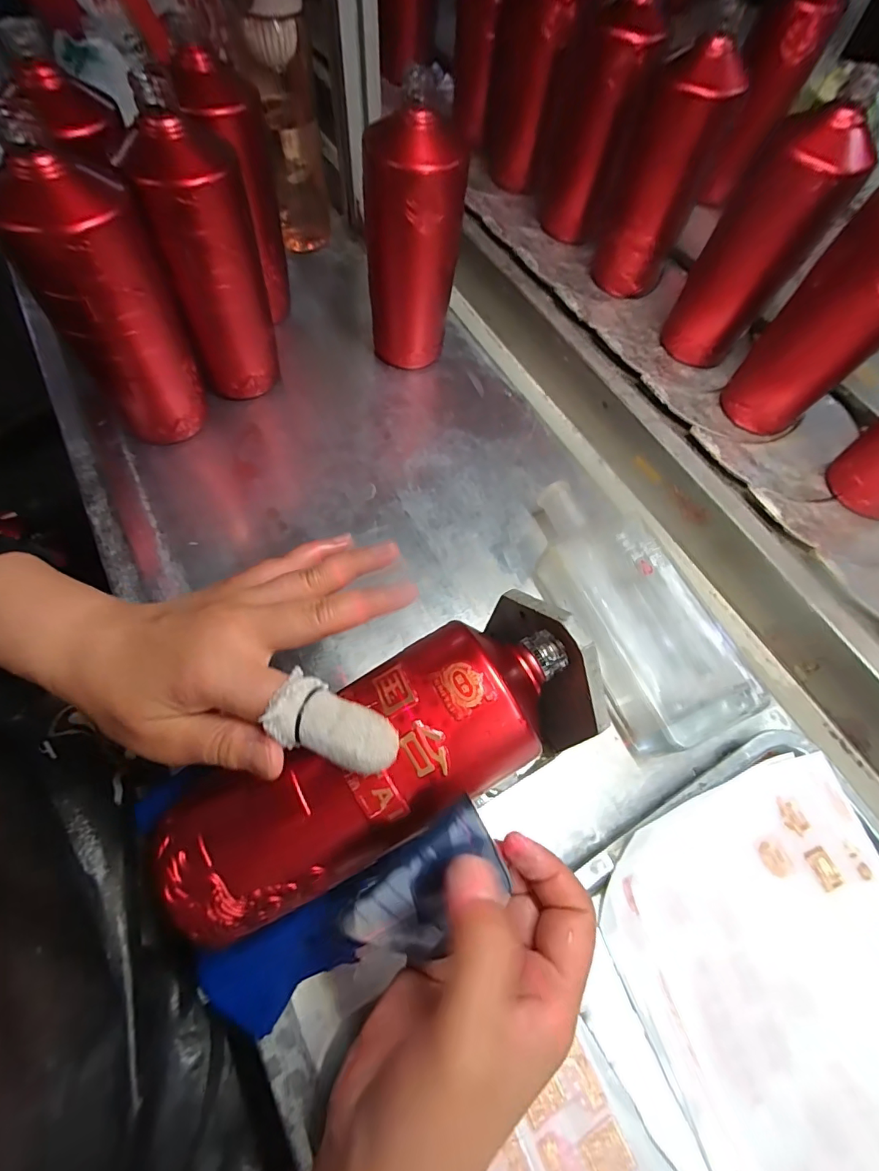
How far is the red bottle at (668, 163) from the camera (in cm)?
50.2
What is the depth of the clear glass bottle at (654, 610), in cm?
38.1
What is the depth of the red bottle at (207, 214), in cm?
40.1
